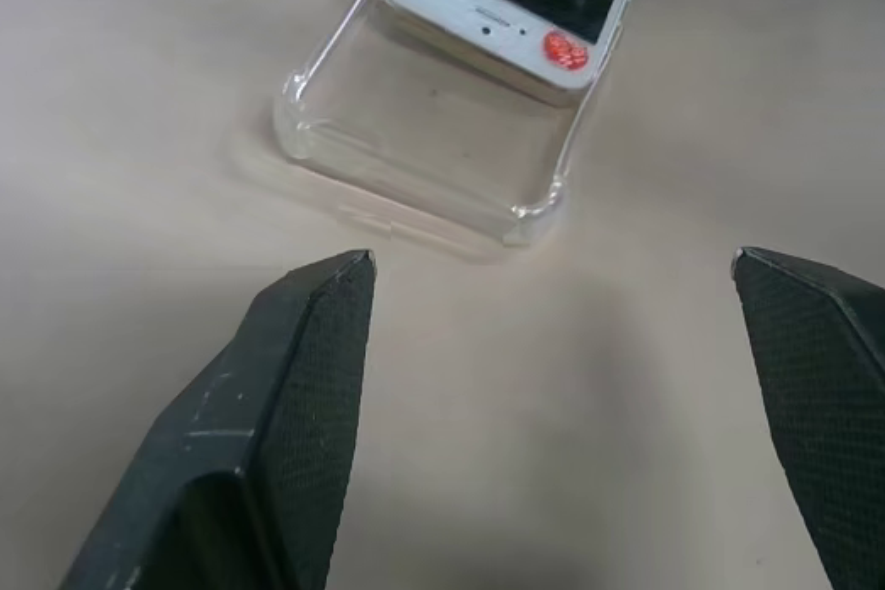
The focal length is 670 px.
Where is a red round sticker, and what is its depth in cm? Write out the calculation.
Location: (564, 53)
Edges: (545, 41), (586, 64)
Size in pixels = √((586 - 545)² + (64 - 41)²) = 47 px
Physical size ≈ 1.0 cm
Distance = focal length · physical size / size in pixels = 670 · 1.0 / 47 = 14.3 cm
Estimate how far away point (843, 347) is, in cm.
7.2
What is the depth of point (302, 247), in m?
0.118
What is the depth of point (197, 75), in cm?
12.7
